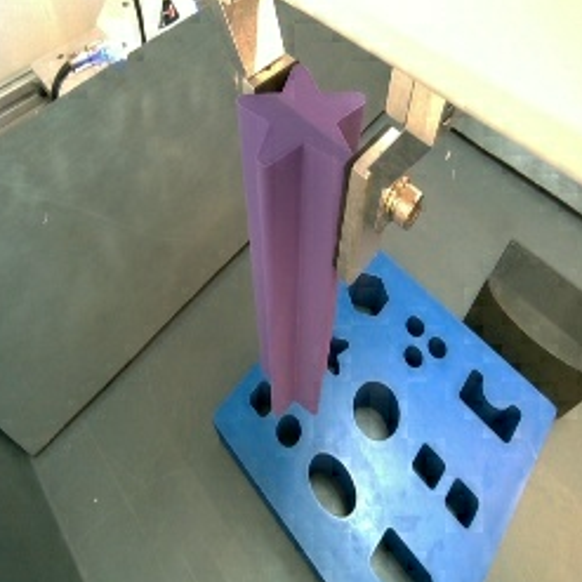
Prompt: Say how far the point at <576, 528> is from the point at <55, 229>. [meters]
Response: About 0.534 m

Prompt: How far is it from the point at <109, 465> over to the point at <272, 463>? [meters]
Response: About 0.176 m

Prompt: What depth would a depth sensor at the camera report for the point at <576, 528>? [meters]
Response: About 0.349 m

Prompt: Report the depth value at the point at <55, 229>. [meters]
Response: About 0.342 m

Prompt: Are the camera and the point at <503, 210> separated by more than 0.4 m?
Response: Yes

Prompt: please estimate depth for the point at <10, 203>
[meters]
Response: About 0.311 m

